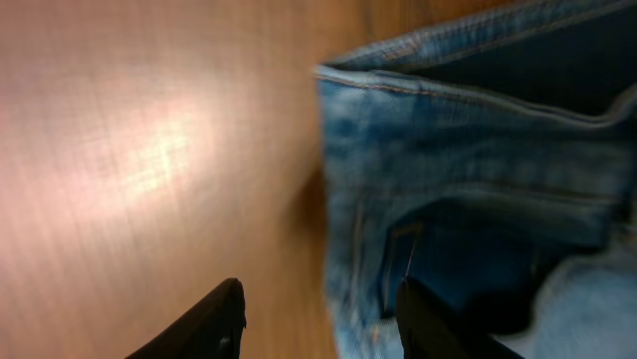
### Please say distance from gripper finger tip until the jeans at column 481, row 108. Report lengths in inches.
2.8 inches

